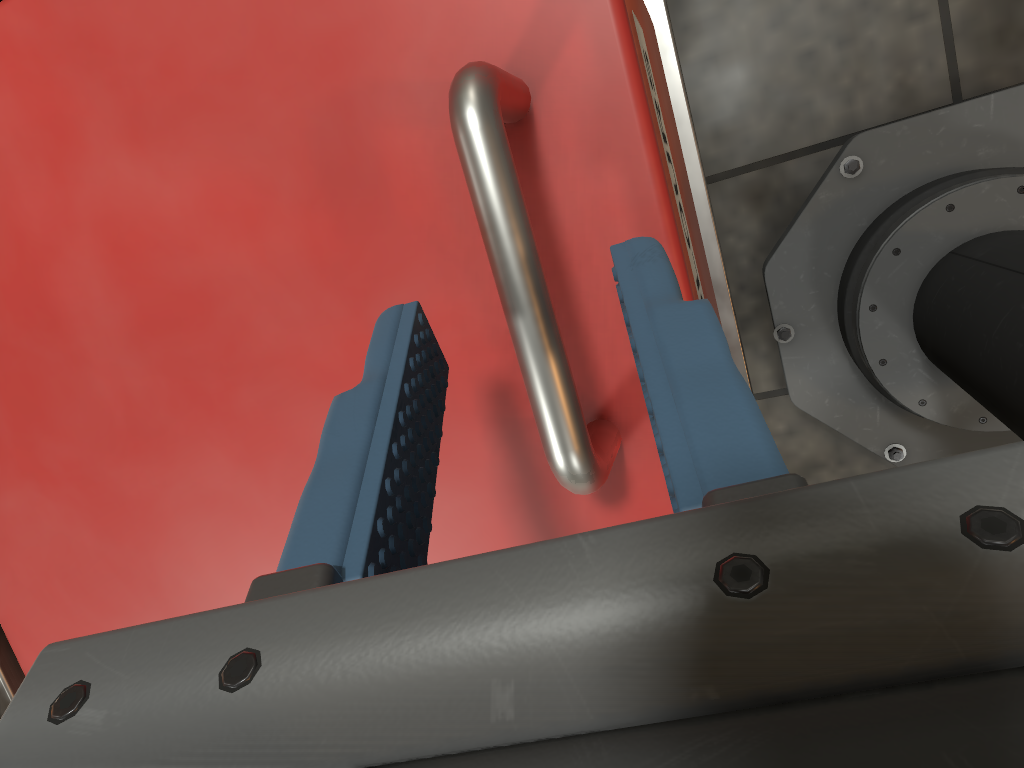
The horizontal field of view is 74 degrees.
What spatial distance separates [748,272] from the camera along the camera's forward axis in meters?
0.933

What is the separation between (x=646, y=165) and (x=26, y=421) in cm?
25.9

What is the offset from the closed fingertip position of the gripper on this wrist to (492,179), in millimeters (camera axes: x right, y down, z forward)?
(-7, -29, -1)

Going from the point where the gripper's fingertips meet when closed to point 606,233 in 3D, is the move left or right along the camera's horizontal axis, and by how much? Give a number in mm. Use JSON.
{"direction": "right", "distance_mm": 23}

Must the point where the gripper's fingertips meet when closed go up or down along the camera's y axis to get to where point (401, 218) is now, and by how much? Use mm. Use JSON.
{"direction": "up", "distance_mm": 33}

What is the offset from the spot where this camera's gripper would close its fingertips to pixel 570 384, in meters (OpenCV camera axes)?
(0.011, 0.017, 0.010)

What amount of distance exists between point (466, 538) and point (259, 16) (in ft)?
0.568

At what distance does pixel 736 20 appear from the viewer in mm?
857

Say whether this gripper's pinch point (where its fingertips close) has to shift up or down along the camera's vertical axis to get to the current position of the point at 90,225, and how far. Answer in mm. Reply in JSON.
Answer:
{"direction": "up", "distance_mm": 39}

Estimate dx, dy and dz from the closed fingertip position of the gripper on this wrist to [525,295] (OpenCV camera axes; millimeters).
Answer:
(0, -4, 4)

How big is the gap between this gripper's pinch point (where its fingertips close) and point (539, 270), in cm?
1.2

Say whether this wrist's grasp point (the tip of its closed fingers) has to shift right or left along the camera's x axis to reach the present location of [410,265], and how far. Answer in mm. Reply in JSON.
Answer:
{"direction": "left", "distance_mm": 34}

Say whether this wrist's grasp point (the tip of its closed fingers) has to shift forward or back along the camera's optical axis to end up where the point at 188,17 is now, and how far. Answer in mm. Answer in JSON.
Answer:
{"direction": "forward", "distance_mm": 53}

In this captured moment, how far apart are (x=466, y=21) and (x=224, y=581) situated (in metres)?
0.218

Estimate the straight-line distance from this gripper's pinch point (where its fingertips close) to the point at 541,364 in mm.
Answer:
15

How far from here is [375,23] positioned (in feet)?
0.629

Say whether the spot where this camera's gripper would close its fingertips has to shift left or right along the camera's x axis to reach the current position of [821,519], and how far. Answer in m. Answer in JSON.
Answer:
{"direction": "right", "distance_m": 0.026}

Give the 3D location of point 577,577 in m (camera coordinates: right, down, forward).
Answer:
(0.006, 0.019, 0.066)

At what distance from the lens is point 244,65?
20.6 cm

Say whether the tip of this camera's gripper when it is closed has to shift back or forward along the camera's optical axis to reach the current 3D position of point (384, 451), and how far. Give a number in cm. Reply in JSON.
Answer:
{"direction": "back", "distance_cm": 4.1}
